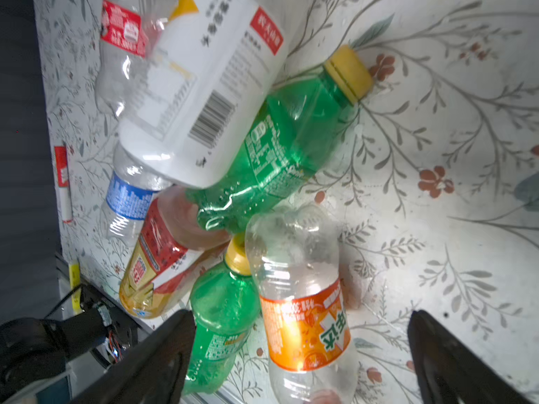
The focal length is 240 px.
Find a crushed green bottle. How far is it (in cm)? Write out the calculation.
Position in the image: (289, 142)
Endpoints: (211, 229), (357, 56)
Apparent span = √((357 - 211)² + (229 - 56)²) = 226 px
True span ≈ 15.3 cm
Distance = focal length · true span / apparent span = 240 · 15.3 / 226 = 16.2 cm
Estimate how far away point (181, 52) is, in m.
0.120
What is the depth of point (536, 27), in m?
0.114
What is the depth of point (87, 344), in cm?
39.2
